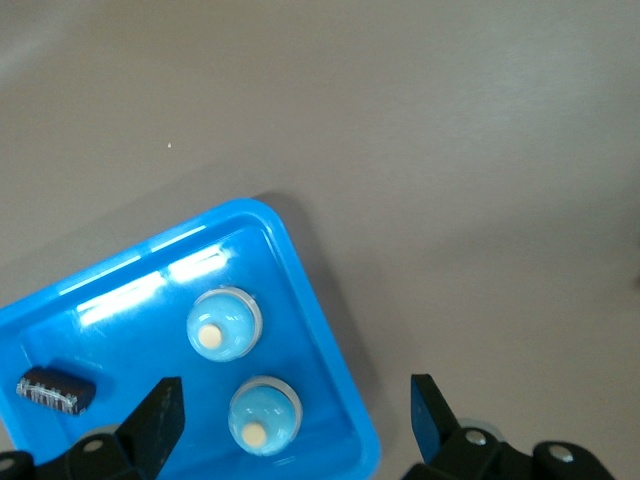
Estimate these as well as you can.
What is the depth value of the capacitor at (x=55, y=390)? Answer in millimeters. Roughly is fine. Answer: 355
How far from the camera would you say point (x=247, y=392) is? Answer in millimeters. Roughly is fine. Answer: 338
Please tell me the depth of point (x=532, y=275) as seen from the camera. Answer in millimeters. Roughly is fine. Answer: 318
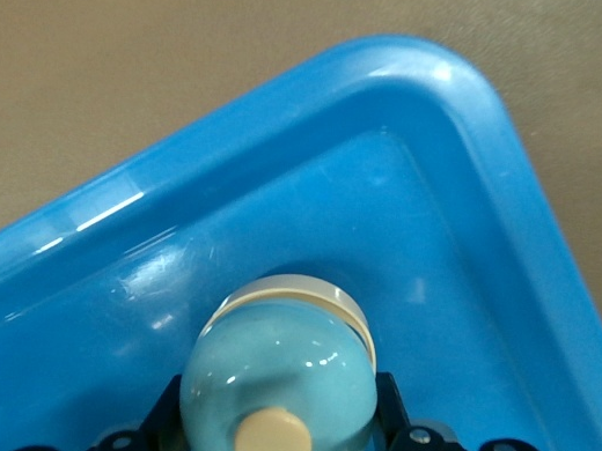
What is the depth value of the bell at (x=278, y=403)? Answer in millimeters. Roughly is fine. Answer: 114
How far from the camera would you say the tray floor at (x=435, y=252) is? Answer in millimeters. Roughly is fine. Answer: 154
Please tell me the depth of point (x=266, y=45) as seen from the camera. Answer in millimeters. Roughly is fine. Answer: 152
